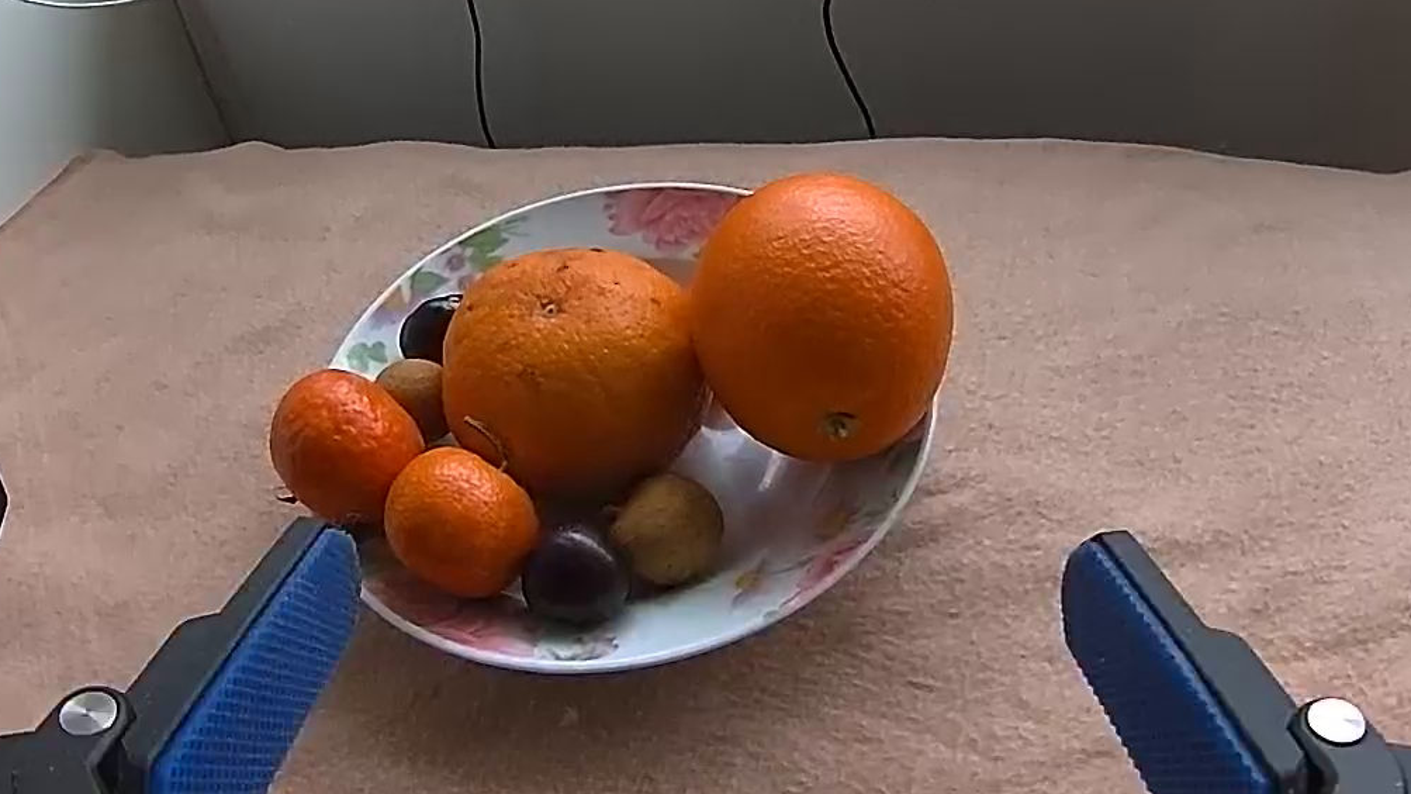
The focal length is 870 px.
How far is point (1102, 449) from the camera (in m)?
0.231
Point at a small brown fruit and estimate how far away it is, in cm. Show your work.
Location: (671, 520)
Endpoints: (637, 487), (704, 573)
Size in pixels = √((704 − 637)² + (573 − 487)²) = 109 px
Real size ≈ 2.6 cm
Depth = focal length × real size ÷ size in pixels = 870 × 2.6 ÷ 109 = 20.8 cm
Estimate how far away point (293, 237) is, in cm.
36.1
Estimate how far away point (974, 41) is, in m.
0.458
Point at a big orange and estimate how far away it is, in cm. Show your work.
Location: (820, 292)
Endpoints: (822, 173), (822, 459)
Size in pixels = 459 − 173 = 286 px
Real size ≈ 6.6 cm
Depth = focal length × real size ÷ size in pixels = 870 × 6.6 ÷ 286 = 20.1 cm
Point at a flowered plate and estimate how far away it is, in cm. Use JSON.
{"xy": [796, 520], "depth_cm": 21.0}
